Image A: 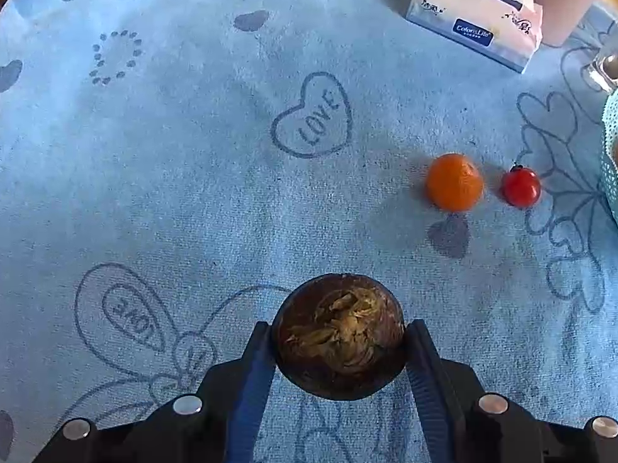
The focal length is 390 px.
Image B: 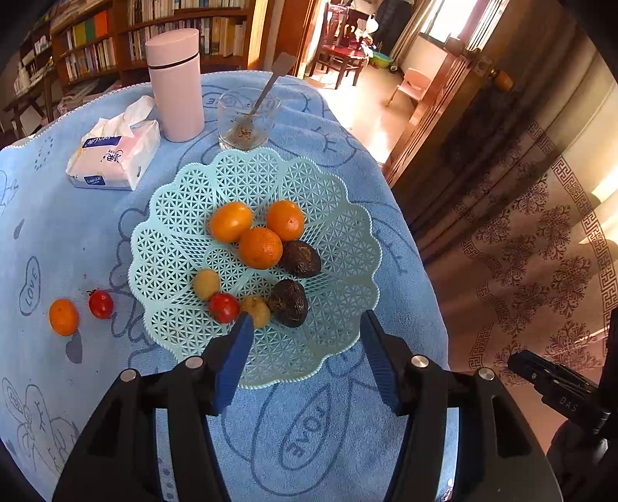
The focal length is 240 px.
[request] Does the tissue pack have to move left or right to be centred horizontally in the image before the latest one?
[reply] left
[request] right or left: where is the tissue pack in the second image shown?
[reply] left
